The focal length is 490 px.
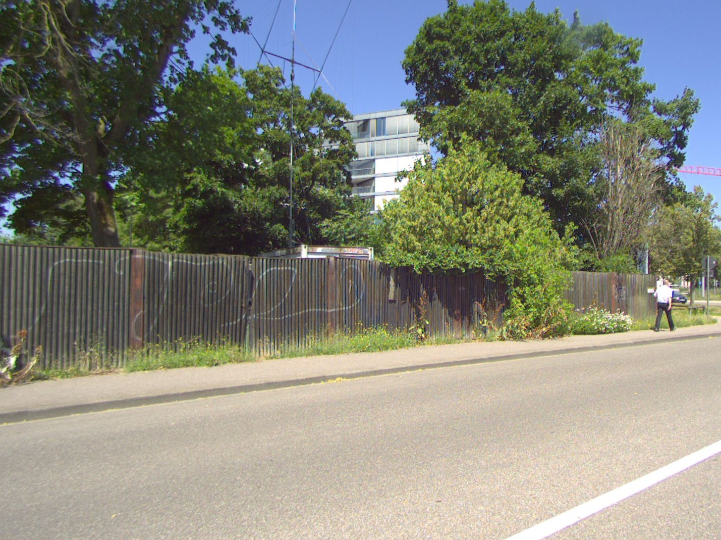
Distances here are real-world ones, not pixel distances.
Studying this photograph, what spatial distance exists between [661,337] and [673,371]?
23.8 ft

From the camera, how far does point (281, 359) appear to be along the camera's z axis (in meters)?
9.44

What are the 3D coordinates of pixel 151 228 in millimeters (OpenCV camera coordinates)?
(-18306, -3471, 44353)

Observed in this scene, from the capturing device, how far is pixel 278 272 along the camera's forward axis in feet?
34.4

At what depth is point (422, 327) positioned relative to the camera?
12617 millimetres

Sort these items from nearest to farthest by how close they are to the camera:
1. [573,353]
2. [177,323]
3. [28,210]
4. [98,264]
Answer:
[98,264], [177,323], [573,353], [28,210]

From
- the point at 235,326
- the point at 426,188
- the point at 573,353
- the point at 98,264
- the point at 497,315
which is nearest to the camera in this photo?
the point at 98,264

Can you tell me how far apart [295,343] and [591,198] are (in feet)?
50.1

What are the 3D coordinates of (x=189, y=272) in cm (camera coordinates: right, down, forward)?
(-321, 5, 945)

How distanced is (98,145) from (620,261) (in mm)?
19647

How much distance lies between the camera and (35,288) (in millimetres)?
8200

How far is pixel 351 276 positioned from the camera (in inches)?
453

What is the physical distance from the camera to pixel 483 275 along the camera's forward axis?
13.9m

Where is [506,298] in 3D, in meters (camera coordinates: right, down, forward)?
(4.43, 0.84, 14.54)

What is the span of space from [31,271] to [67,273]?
48 centimetres

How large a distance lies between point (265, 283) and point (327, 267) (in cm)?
148

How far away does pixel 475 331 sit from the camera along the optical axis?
13.7m

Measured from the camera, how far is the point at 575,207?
24.4 m

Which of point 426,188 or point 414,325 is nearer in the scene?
point 414,325

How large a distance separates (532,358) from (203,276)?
688 cm

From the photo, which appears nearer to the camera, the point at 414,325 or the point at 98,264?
the point at 98,264

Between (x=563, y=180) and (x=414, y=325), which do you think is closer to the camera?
(x=414, y=325)

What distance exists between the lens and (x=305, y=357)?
31.6 feet
